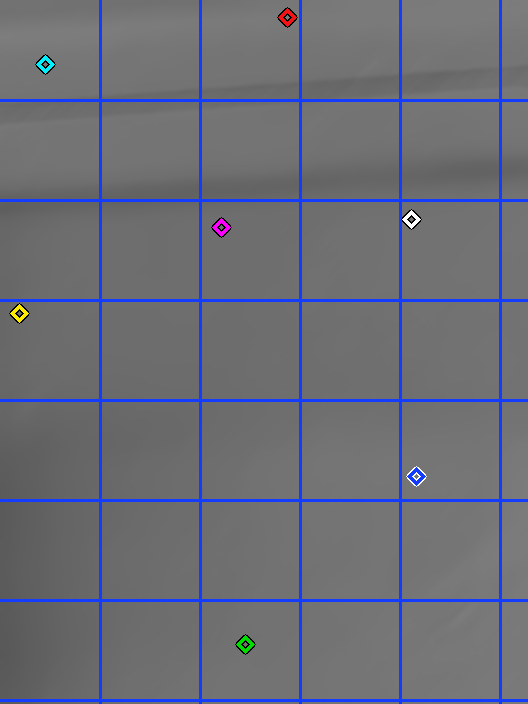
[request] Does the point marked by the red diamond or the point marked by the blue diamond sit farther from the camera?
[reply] point marked by the blue diamond
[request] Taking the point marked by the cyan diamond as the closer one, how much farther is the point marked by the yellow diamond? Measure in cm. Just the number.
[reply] 8.7
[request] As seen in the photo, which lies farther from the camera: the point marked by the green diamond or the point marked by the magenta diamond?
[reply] point marked by the green diamond
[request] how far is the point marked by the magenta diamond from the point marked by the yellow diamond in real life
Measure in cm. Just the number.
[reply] 5.7
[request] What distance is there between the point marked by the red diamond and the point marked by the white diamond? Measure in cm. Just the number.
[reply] 8.6
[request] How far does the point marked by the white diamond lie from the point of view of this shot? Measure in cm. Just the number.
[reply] 25.0
